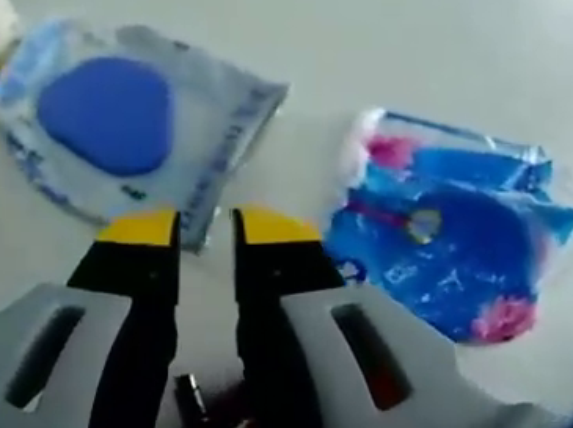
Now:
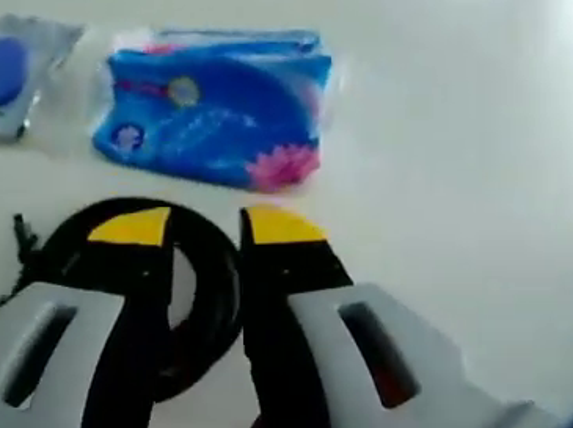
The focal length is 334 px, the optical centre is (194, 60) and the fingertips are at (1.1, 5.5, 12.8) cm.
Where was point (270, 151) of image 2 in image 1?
[492, 302]
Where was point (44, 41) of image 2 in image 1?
[201, 83]
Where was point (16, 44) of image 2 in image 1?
[154, 77]
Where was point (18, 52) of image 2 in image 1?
[159, 91]
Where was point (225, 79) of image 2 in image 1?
[468, 210]
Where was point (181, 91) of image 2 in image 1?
[421, 224]
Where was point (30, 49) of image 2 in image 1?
[177, 90]
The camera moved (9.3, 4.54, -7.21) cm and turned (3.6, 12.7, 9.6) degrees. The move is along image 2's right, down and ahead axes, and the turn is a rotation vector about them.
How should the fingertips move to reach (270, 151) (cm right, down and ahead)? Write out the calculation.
Match in image 1: (492, 302)
Lens distortion: too large to triangulate
Depth by eye ≈ 16.4 cm
Right of the camera ≈ 3.9 cm
Down from the camera ≈ 4.6 cm
Offset = (right, down, depth) - fingertips = (3.9, 4.6, 16.4) - (1.1, 5.5, 12.8) = (2.8, -0.9, 3.6) cm
Between the fingers? no
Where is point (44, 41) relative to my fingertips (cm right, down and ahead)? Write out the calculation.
Match in image 1: (201, 83)
Lens distortion: too large to triangulate
Depth by eye ≈ 26.7 cm
Right of the camera ≈ -12.9 cm
Down from the camera ≈ -1.7 cm
Offset = (right, down, depth) - fingertips = (-12.9, -1.7, 26.7) - (1.1, 5.5, 12.8) = (-14.0, -7.2, 13.9) cm
Between the fingers? no
